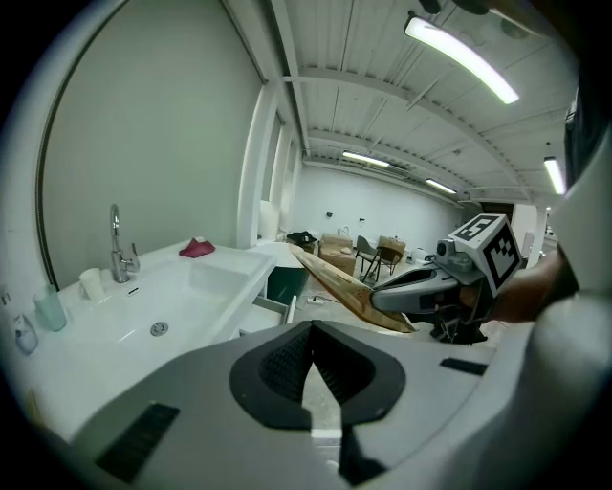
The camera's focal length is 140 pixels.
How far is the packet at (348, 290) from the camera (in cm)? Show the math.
Physical size ≈ 3.6 cm
Edges: (340, 301), (358, 280)
Size in pixels = sqrt((358 - 340)^2 + (301 - 280)^2) = 28 px
Depth = focal length * physical size / size in pixels = 140 * 3.6 / 28 = 18.0 cm
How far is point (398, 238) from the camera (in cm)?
462.3
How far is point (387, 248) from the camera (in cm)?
261.2
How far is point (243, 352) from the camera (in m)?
0.057
